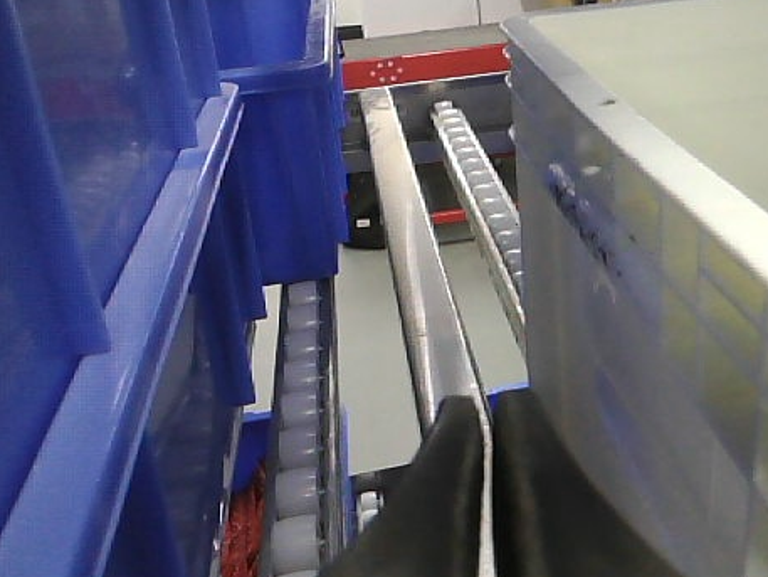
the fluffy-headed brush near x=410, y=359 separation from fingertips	no fluffy-headed brush in view
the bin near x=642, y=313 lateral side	right
